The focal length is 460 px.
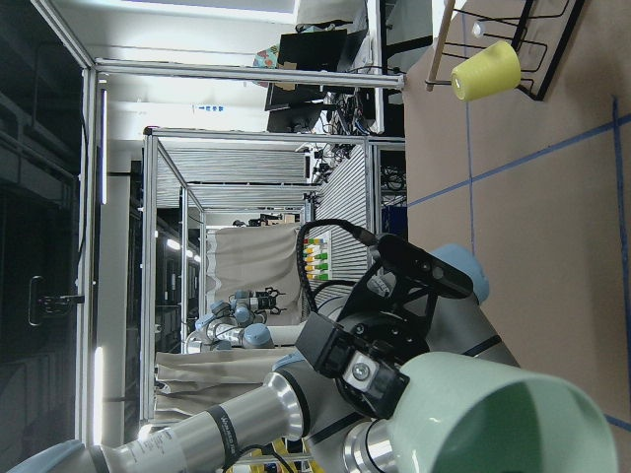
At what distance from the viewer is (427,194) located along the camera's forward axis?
4.060ft

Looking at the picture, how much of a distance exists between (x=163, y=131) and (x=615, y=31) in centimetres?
169.0

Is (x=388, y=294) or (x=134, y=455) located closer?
(x=388, y=294)

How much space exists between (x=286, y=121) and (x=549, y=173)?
2.151m

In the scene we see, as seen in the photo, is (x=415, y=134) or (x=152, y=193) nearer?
(x=415, y=134)

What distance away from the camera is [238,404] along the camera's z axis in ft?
1.670

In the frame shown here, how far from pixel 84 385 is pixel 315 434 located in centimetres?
103.0

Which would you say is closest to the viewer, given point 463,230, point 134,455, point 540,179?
point 134,455

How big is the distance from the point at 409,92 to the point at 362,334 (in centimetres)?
115.5

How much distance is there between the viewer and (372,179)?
2028 mm

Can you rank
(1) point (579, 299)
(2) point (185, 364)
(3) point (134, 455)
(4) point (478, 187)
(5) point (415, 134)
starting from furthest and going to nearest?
(2) point (185, 364), (5) point (415, 134), (4) point (478, 187), (1) point (579, 299), (3) point (134, 455)

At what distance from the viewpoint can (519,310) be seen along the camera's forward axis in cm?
82.7

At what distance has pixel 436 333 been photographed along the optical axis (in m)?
0.424

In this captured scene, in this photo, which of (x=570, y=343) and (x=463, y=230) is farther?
(x=463, y=230)

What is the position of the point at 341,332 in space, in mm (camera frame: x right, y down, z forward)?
(17, 66, 308)

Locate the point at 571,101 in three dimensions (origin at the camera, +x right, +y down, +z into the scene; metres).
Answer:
(0.384, -0.202, 0.686)

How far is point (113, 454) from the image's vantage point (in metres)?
0.452

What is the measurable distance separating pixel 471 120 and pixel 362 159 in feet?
3.587

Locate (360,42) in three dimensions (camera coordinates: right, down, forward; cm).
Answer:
(21.2, -93.5, 221.7)

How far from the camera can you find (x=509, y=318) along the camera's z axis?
86.0cm

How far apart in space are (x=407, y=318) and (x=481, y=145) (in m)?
0.679

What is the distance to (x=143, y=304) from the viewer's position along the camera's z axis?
181.5 centimetres

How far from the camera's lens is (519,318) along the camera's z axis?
828 millimetres
